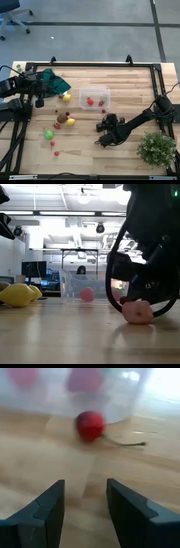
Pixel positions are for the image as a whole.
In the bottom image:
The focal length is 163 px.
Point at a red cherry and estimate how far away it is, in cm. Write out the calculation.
Location: (90, 424)
Edges: (90, 411), (90, 442)
Apparent size = 442 − 411 = 31 px
Real size ≈ 2.5 cm
Distance = focal length × real size / apparent size = 163 × 2.5 / 31 = 13.1 cm
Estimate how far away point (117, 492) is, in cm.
8.6
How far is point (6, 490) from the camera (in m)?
0.129
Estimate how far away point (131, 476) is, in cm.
11.9
